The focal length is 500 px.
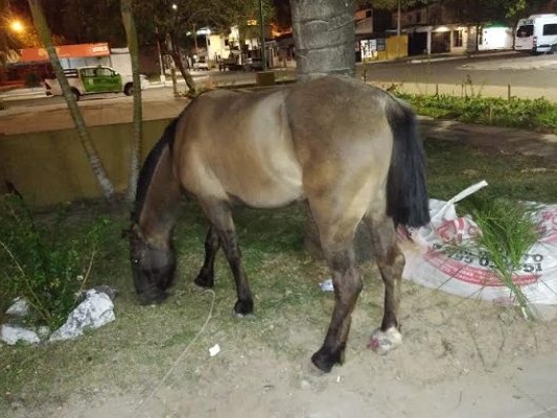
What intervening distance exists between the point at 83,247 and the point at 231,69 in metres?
49.4

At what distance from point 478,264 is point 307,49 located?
2.04 m

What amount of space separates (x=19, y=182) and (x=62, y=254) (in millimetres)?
3930

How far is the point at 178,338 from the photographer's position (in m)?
3.47

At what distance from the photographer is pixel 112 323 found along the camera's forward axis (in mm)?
3692

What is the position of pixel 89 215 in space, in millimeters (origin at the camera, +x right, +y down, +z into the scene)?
(-2419, 87, 6376)

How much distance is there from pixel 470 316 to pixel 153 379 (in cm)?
215

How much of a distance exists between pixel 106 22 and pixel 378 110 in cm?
2775

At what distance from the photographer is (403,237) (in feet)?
12.6

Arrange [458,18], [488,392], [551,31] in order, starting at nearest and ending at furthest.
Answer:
1. [488,392]
2. [551,31]
3. [458,18]

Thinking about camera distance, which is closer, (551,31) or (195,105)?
(195,105)

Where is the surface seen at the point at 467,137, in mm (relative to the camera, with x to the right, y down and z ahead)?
(3507, -1328, 9315)

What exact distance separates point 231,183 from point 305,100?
0.79 metres

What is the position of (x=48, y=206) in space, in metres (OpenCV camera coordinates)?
(-3.19, -0.04, 6.91)

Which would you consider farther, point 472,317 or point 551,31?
point 551,31

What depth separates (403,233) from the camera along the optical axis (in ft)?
12.6

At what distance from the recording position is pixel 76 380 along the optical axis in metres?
3.11

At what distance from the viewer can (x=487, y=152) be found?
8001mm

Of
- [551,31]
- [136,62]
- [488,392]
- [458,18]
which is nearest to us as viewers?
[488,392]

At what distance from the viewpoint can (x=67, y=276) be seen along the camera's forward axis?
3.50 meters

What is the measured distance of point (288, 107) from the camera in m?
2.98

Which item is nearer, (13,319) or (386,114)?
(386,114)

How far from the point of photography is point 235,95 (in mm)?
3499
